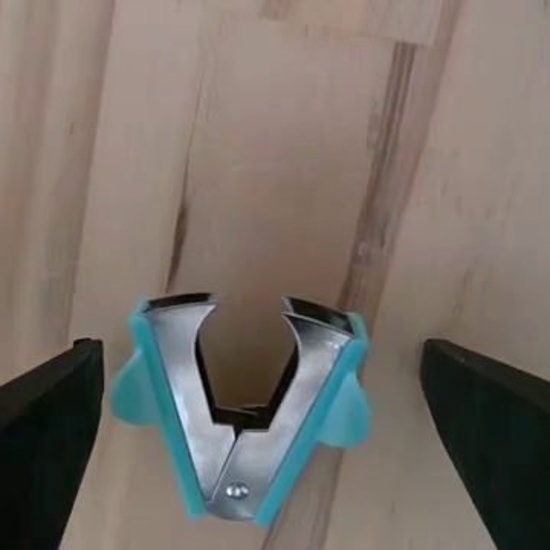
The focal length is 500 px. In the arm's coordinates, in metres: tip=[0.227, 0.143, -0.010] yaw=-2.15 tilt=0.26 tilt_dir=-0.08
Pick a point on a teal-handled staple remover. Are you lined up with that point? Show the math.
Teal-handled staple remover: at (239, 448)
Going straight down, the gripper lands at: (270, 366)
Offset right in the picture: about -0.006 m
Offset up in the picture: about -0.016 m
Picture right, in the arm's axes = (cos(yaw), sin(yaw)) = (cos(-2.15), sin(-2.15)) = (-0.547, -0.837)
Picture up, in the arm's axes = (-sin(yaw), cos(yaw)) = (0.837, -0.547)
Move = offset right * picture right + offset up * picture up = -0.006 * (-0.547, -0.837) + (-0.016) * (0.837, -0.547) = (-0.010, 0.014) m
Goal = tip + move = (0.227, 0.143) + (-0.010, 0.014) = (0.217, 0.157) m
Distance to move = sqrt((-0.010)^2 + 0.014^2) = 0.017 m
Lined up (within 0.02 m)? 0.017 < 0.02, so yes
